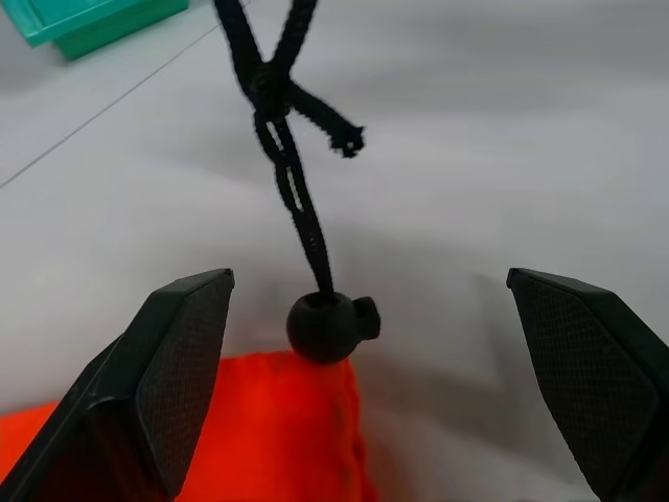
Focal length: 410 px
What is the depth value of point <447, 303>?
Estimated at 0.126 m.

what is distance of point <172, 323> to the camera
Approximately 0.068 m.

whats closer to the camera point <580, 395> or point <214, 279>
Point <580, 395> is nearer the lens.

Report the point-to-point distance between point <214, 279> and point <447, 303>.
It's about 0.071 m.

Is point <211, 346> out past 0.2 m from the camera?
No.

